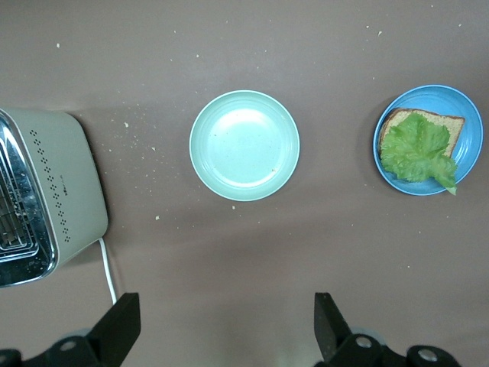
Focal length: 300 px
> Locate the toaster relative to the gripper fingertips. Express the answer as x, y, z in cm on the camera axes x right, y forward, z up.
(-25.9, 24.5, 2.7)
